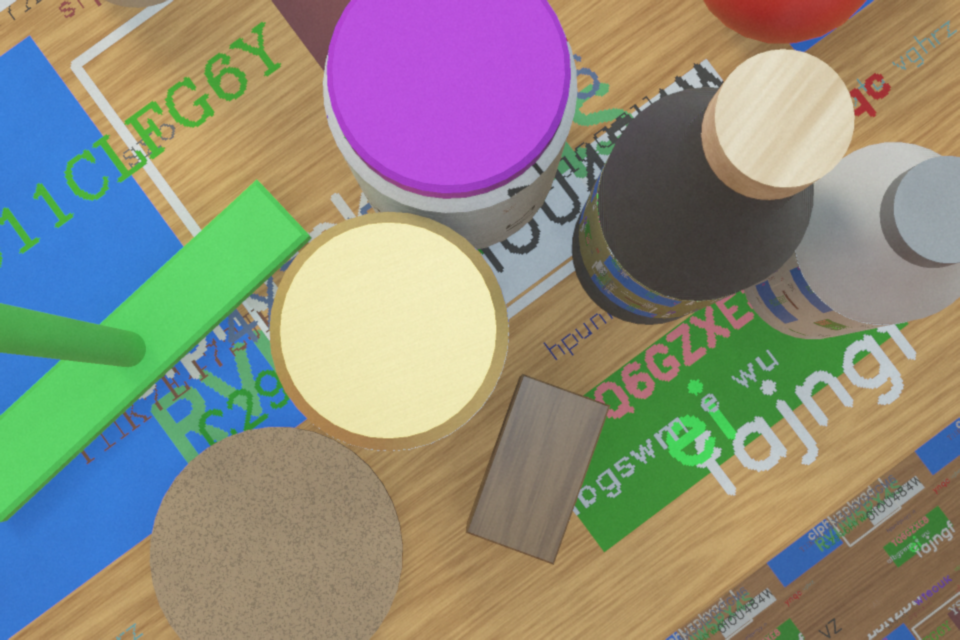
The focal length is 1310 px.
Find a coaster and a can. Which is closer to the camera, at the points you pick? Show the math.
Coaster: at (276, 541), depth ≈ 50.0 cm
Can: at (389, 331), depth ≈ 39.9 cm
Depths: 39.9 < 50.0
Closer to the camera: can
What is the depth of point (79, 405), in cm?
49.5
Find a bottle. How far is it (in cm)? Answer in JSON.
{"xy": [871, 246], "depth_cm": 38.3}
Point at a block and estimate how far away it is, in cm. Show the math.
Pixel: (537, 468)
Opposite edges: (508, 547), (565, 389)
Size in pixels = sqrt((565 - 508)^2 + (547 - 389)^2) = 168 px
Actual size ≈ 5.9 cm
Distance from the camera = focal length * actual size / size in pixels = 1310 * 5.9 / 168 = 46.0 cm
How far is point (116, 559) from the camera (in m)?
0.503
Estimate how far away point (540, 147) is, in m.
0.386
